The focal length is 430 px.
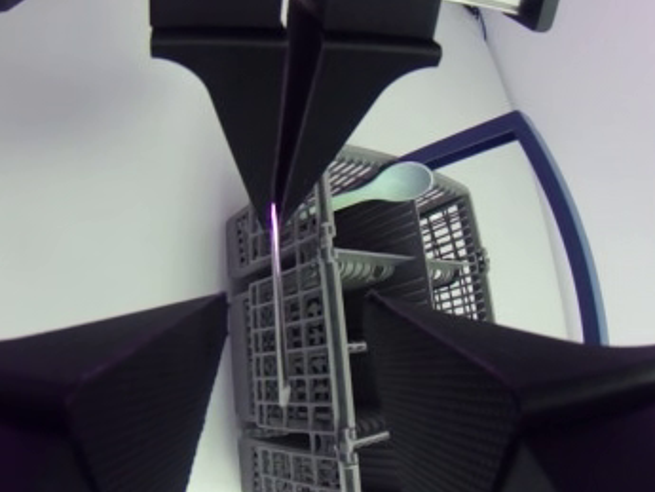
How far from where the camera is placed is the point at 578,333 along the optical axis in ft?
2.215

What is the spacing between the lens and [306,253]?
0.754 feet

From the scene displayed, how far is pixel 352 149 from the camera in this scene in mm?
246

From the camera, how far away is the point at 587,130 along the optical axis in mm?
690

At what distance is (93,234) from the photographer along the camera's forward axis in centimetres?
24.8

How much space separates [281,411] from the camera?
0.227 meters

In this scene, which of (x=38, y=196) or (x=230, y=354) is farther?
(x=230, y=354)

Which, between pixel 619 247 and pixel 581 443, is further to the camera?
pixel 619 247

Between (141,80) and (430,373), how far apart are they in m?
0.311

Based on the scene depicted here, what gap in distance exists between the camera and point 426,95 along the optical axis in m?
0.576

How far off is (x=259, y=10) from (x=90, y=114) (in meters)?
0.241

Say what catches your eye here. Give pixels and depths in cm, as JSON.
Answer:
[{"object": "basket", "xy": [302, 327], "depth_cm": 22.0}, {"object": "pale green spoon", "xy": [388, 183], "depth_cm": 26.7}]

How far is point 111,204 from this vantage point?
0.260 m

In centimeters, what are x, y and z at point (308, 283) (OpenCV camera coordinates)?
(-1.0, 2.0, 22.4)

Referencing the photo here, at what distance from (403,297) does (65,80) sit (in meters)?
0.280

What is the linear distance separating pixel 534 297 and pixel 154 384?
0.654 m

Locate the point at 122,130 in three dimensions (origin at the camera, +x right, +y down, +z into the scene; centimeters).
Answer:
(-14.7, -8.1, 27.8)

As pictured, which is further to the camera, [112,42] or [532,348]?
[112,42]
